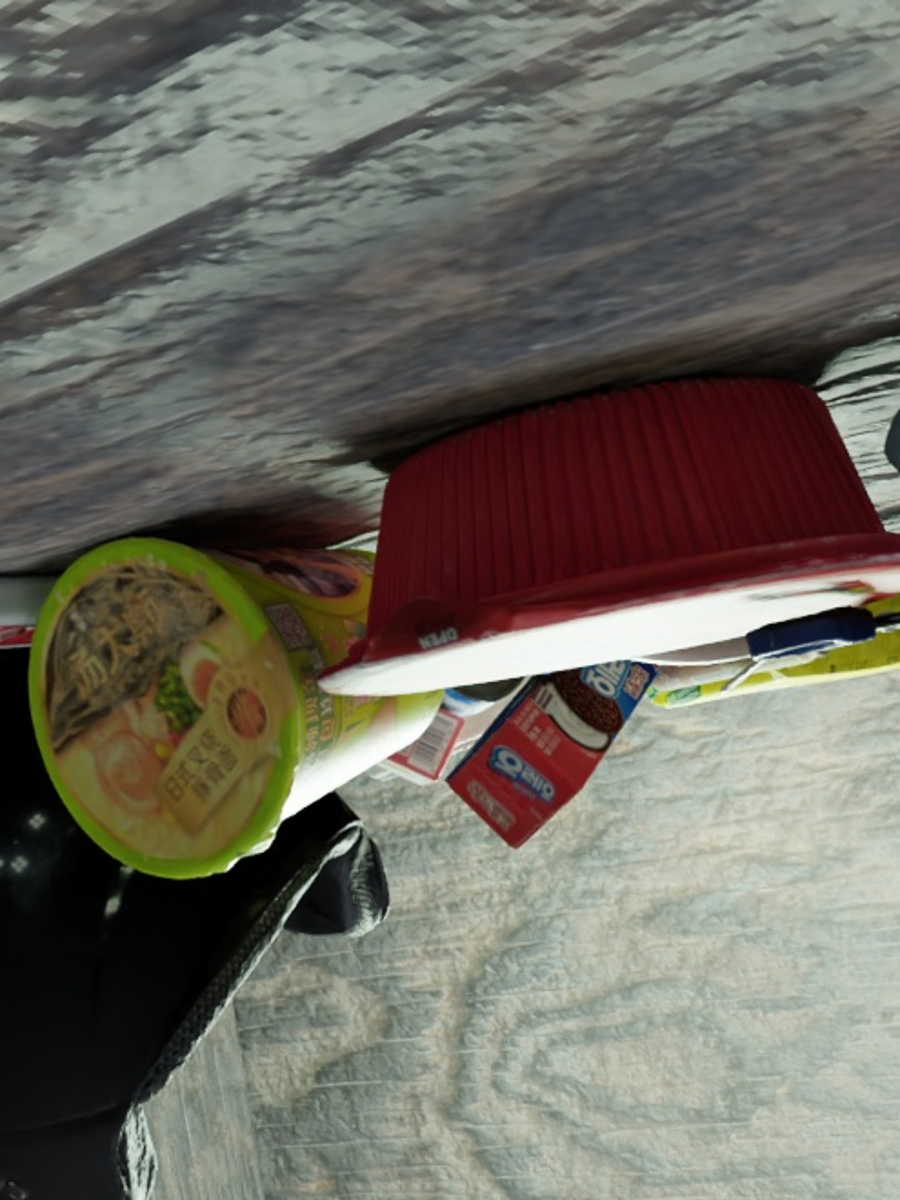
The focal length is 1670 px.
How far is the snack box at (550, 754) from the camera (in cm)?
94.8
